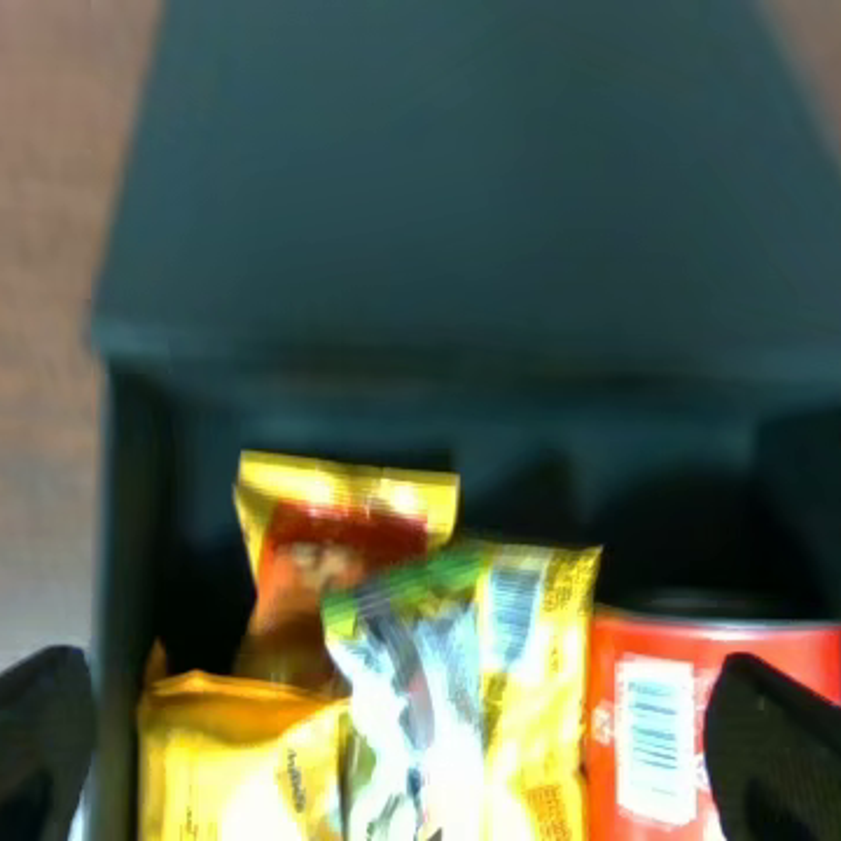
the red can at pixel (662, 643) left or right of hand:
right
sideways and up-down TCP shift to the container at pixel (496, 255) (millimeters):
23 right and 31 up
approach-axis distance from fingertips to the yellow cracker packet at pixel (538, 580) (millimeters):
95
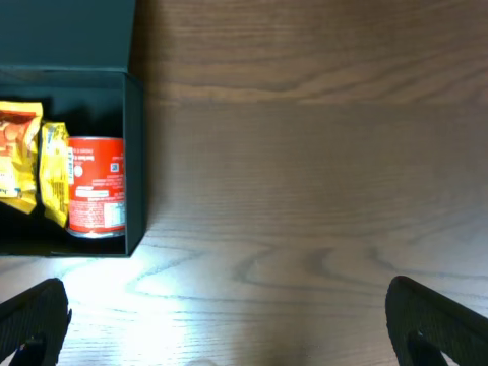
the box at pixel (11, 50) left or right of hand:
left
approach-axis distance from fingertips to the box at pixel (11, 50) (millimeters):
248
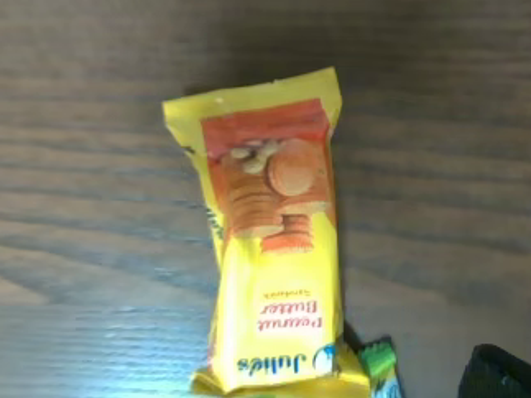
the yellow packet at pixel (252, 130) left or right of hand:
right
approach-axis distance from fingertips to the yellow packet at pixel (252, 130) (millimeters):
108
